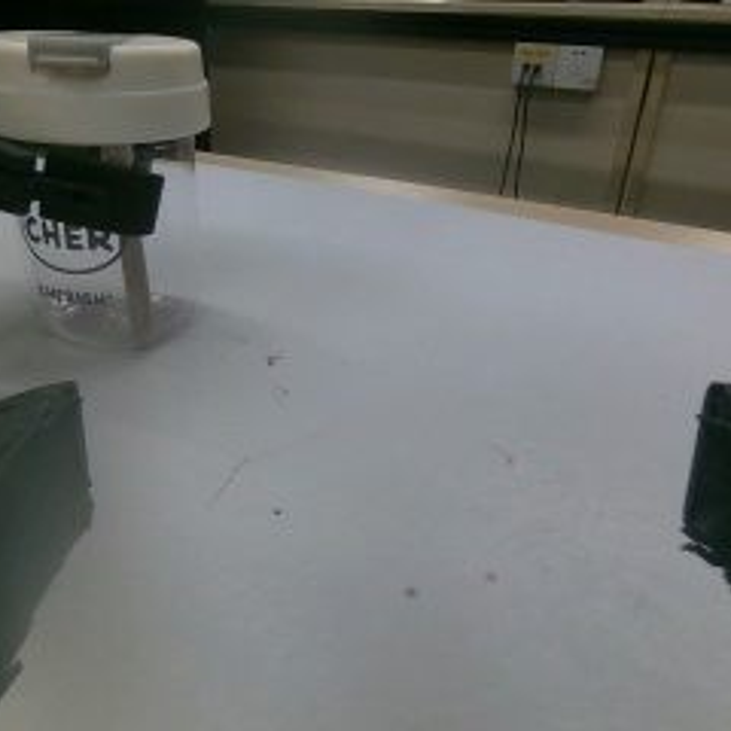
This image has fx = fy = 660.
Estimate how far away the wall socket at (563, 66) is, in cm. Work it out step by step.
Actual span ≈ 16.5 cm
Opposite edges: (514, 64), (599, 69)
Span in pixels = √((599 − 514)² + (69 − 64)²) = 85 px
Distance from the camera = focal length × actual span ÷ span in pixels = 660 × 16.5 ÷ 85 = 128.1 cm
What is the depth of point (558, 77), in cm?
133.0
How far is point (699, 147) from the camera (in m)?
1.295
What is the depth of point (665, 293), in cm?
31.8
